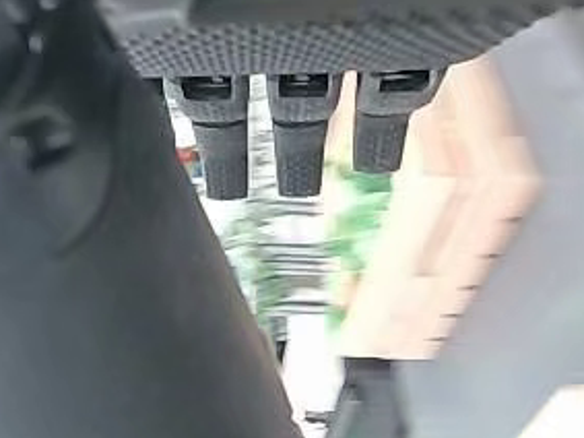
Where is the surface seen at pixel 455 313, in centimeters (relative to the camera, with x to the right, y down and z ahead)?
(21.4, 12.6, 85.7)

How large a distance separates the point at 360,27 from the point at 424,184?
0.62 metres

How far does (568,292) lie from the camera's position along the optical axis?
661mm

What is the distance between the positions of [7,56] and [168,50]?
3.6 centimetres

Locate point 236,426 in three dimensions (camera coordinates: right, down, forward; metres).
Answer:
(-0.006, 0.022, 0.065)

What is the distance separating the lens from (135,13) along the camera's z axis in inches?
2.32

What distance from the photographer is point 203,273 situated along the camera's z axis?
62mm

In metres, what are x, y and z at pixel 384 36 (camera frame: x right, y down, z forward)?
(0.011, -0.022, 0.078)

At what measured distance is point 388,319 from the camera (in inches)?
33.54

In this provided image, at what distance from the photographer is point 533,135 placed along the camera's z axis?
0.74m

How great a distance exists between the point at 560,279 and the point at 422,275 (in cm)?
16.0

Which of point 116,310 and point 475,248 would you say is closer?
point 116,310

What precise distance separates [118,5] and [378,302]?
0.81 m

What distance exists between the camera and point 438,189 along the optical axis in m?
0.68

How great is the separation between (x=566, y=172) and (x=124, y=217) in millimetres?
692

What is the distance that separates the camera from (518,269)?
0.76m

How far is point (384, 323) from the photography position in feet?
2.83

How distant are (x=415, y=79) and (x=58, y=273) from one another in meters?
0.10

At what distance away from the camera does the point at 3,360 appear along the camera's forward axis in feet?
0.17

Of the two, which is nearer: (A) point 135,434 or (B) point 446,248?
(A) point 135,434
